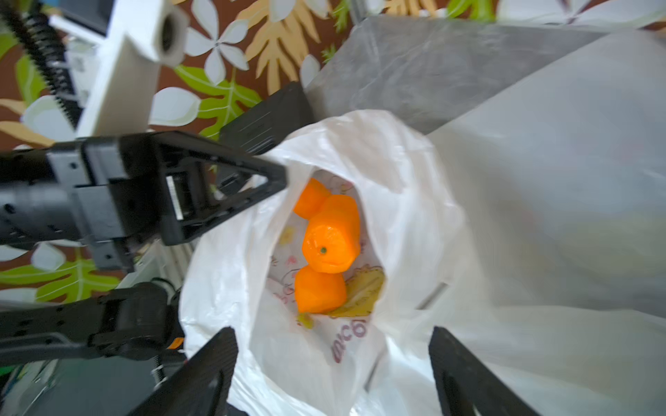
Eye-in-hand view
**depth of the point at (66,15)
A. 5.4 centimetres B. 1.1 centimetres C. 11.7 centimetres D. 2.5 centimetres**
C

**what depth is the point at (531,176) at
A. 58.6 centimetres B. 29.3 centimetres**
B

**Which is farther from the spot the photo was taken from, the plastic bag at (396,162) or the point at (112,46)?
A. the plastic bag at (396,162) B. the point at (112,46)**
A

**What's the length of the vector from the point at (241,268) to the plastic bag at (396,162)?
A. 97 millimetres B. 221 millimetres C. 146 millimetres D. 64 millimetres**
C

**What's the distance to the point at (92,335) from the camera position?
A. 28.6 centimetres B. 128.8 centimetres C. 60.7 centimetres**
A

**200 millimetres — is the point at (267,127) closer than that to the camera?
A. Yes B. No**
B

